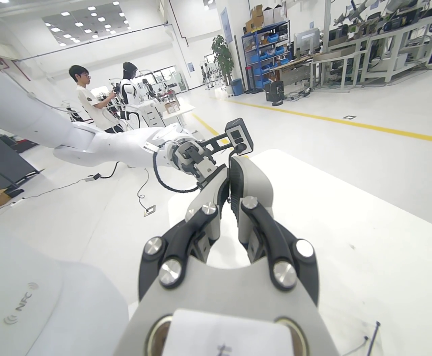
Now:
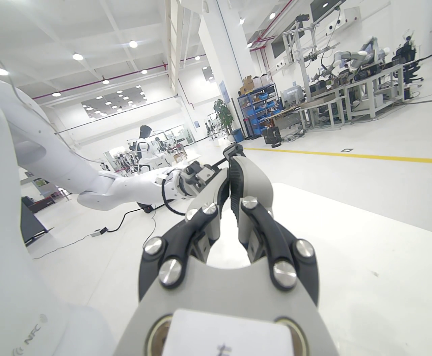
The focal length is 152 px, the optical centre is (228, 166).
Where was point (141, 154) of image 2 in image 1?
[127, 99]
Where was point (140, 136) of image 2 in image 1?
[124, 76]
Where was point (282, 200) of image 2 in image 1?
[278, 168]
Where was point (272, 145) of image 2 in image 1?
[273, 103]
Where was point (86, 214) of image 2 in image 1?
hidden
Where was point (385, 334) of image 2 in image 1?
[351, 297]
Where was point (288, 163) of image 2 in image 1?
[286, 125]
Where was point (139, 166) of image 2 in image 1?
[126, 112]
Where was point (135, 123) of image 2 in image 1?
[116, 58]
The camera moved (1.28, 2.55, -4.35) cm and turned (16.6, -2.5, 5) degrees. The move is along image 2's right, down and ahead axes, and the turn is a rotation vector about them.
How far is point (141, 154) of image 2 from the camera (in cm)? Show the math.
In image 1: (127, 99)
Lens distortion: small
Corrected for the turn = (127, 99) rotated by (-16.6, 2.5, -5) degrees = (140, 156)
Shift in y = 156 - 154 = 2 px, too small to triangulate
Depth by eye ~ 262.5 cm
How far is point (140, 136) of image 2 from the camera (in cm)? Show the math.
In image 1: (124, 76)
Lens distortion: small
Corrected for the turn = (124, 76) rotated by (-16.6, 2.5, -5) degrees = (139, 137)
Shift in x = 139 - 140 = -1 px, too small to triangulate
Depth by eye ~ 267.5 cm
